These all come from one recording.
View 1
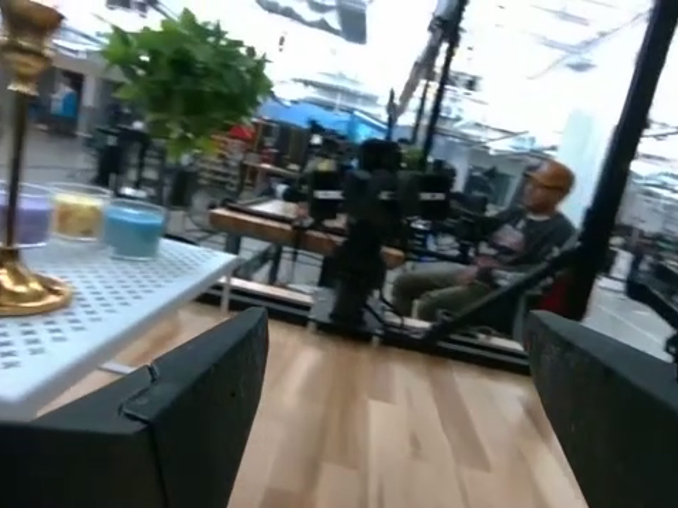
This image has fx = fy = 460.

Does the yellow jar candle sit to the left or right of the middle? left
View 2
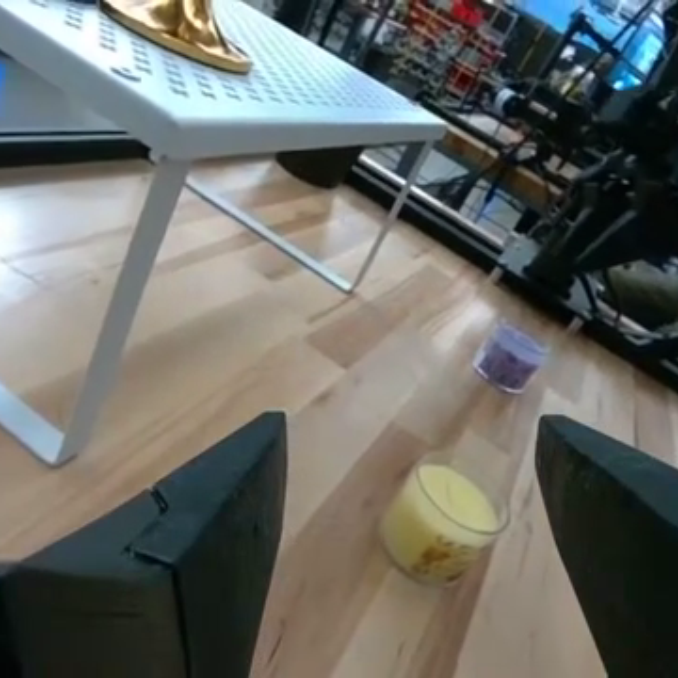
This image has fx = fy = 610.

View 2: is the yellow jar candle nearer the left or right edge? right
